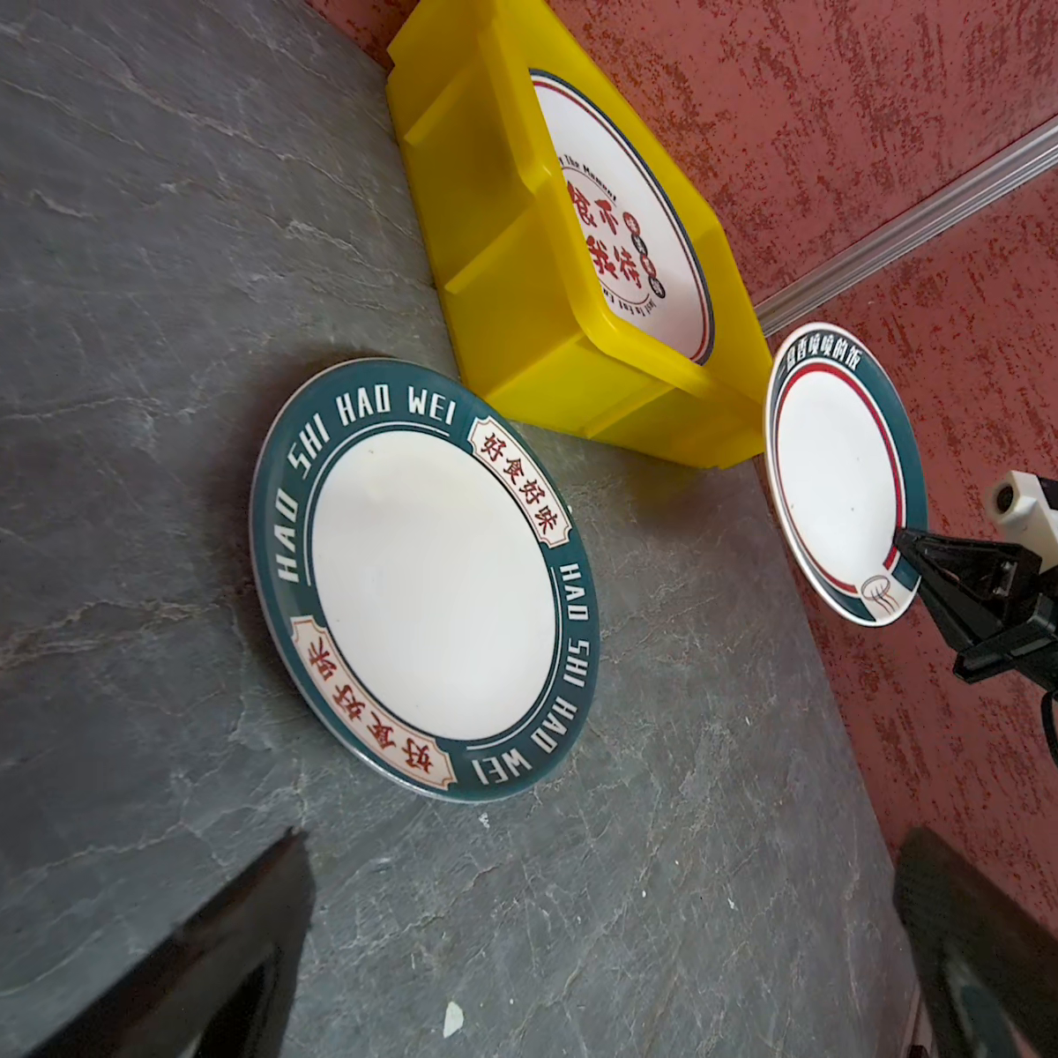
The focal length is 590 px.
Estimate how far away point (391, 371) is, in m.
0.27
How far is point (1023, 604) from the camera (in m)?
0.35
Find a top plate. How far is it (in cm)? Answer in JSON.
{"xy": [843, 460], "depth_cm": 39.3}
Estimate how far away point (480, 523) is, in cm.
29.6
